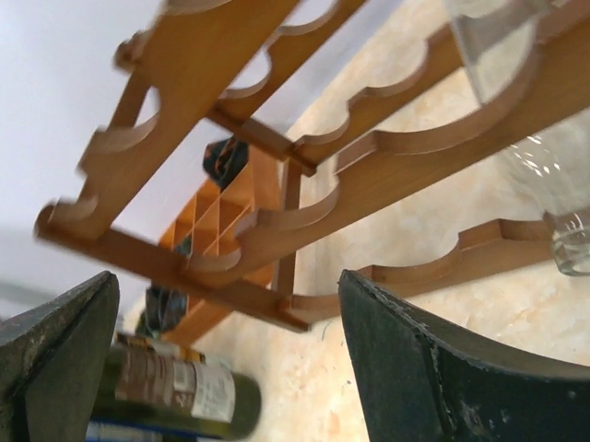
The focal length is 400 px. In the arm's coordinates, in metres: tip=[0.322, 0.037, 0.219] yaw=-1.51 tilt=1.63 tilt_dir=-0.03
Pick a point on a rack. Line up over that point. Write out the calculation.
Rack: pixel (574, 73)
Spot straight below the gripper: (528, 402)
Error right in the image ≈ 0.118 m
Error up in the image ≈ 0.045 m
Image right, in the arm's axes = (cos(yaw), sin(yaw)) = (cos(-1.51), sin(-1.51)) = (0.061, -0.998)
Image up, in the arm's axes = (-sin(yaw), cos(yaw)) = (0.998, 0.061)
Move = error right × image right + error up × image up = 0.118 × (0.061, -0.998) + 0.045 × (0.998, 0.061) = (0.052, -0.115) m
Target = tip + move = (0.322, 0.037) + (0.052, -0.115) = (0.374, -0.078) m
Length of the move = √(0.052² + (-0.115)²) = 0.126 m
Lined up before moving (within 0.02 m)? 0.126 ≥ 0.02, so no
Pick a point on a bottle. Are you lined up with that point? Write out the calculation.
Bottle: pixel (183, 398)
Spot straight below the gripper: (528, 402)
Error right in the image ≈ -0.255 m
Error up in the image ≈ 0.071 m
Image right, in the arm's axes = (cos(yaw), sin(yaw)) = (cos(-1.51), sin(-1.51)) = (0.061, -0.998)
Image up, in the arm's axes = (-sin(yaw), cos(yaw)) = (0.998, 0.061)
Move = error right × image right + error up × image up = -0.255 × (0.061, -0.998) + 0.071 × (0.998, 0.061) = (0.055, 0.259) m
Target = tip + move = (0.322, 0.037) + (0.055, 0.259) = (0.377, 0.296) m
Length of the move = √(0.055² + 0.259²) = 0.265 m
Lined up (within 0.02 m)? 0.265 ≥ 0.02, so no
